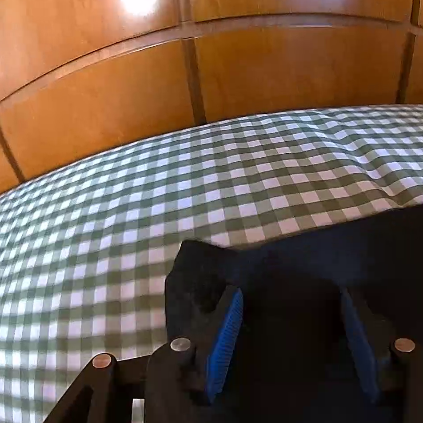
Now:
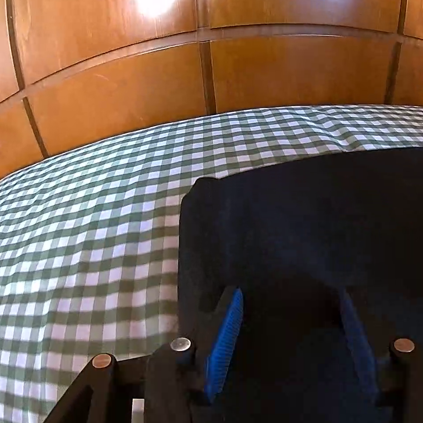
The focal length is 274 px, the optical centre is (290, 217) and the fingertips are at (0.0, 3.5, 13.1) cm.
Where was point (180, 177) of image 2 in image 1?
[165, 201]
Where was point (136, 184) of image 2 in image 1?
[116, 209]
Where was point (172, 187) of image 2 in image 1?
[156, 213]
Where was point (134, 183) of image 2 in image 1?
[114, 208]
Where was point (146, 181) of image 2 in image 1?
[127, 206]
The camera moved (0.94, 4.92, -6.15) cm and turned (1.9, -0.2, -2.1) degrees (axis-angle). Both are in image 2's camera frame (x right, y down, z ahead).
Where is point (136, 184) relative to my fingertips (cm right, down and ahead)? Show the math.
In image 1: (116, 209)
Lens distortion: too large to triangulate
Depth by eye ≈ 29.7 cm
Right of the camera ≈ -19.0 cm
Down from the camera ≈ -4.0 cm
Offset = (right, down, depth) - fingertips = (-19.0, -4.0, 29.7) - (0.0, 3.5, 13.1) = (-19.0, -7.5, 16.6) cm
Is that point where the fingertips would close? no
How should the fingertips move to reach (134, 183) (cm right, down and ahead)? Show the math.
In image 1: (114, 208)
Lens distortion: too large to triangulate
Depth by eye ≈ 30.0 cm
Right of the camera ≈ -19.5 cm
Down from the camera ≈ -4.3 cm
Offset = (right, down, depth) - fingertips = (-19.5, -4.3, 30.0) - (0.0, 3.5, 13.1) = (-19.5, -7.8, 16.9) cm
Is that point where the fingertips would close? no
